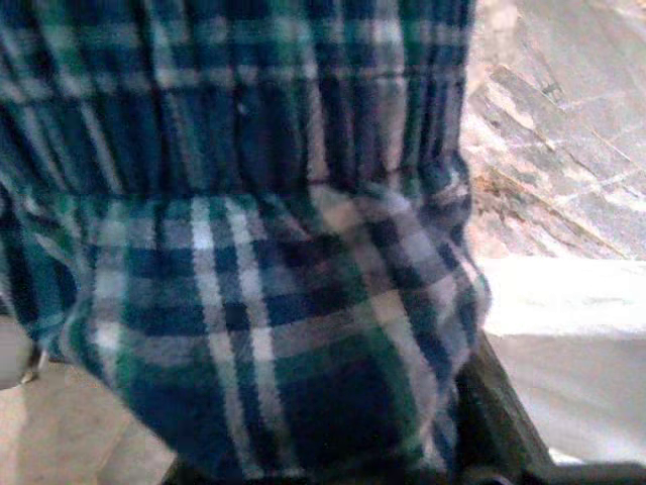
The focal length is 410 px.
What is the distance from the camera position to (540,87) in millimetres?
1128

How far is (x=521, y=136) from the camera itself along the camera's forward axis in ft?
3.544

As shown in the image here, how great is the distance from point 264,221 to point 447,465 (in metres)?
0.047

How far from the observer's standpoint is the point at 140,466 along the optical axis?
0.705 metres

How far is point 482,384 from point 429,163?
3.8 cm

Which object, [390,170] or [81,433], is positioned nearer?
[390,170]

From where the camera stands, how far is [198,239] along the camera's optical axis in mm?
63

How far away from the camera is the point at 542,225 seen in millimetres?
1057

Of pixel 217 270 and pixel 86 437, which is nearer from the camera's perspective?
pixel 217 270

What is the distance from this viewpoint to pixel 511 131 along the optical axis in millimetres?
1071

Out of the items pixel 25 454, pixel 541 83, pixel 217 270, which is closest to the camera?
pixel 217 270

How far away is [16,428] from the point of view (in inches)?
26.15

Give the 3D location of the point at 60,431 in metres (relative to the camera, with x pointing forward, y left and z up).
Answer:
(0.680, 0.440, -0.323)

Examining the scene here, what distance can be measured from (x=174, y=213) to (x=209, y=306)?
0.016 meters

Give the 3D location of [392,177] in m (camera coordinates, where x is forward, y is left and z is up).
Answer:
(0.069, -0.012, 0.010)

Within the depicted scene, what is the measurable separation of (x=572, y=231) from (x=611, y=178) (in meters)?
0.232

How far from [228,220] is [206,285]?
1.1 centimetres

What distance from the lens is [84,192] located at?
66 millimetres

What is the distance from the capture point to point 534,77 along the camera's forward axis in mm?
1127

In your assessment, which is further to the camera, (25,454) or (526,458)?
(25,454)

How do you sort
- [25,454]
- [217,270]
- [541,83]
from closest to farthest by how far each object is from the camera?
[217,270] < [25,454] < [541,83]

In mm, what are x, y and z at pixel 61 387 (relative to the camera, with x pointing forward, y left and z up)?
(689, 445, -253)

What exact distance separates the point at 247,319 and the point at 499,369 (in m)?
0.044
